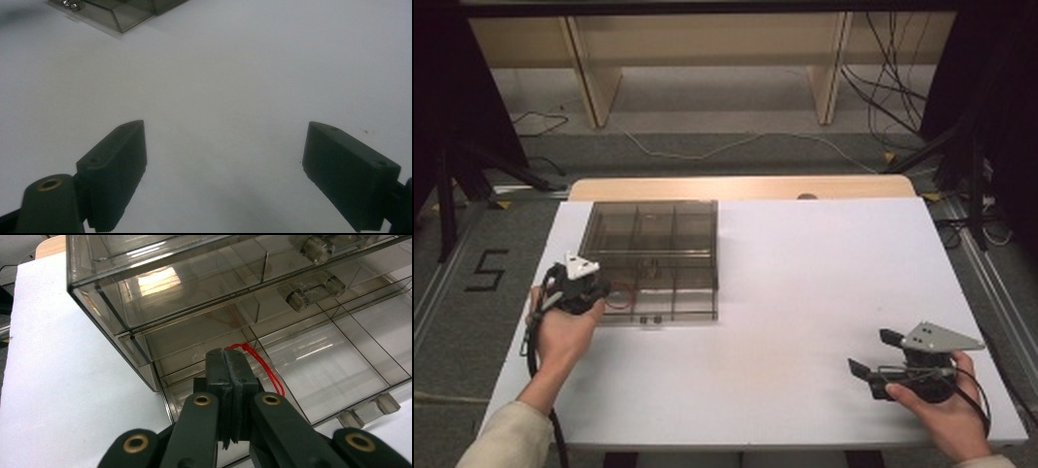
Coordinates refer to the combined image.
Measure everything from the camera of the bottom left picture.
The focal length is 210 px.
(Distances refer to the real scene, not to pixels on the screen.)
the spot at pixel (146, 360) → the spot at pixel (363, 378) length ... 153 mm.
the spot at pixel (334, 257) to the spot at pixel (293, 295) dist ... 28 mm.
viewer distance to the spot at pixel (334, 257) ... 114 mm.
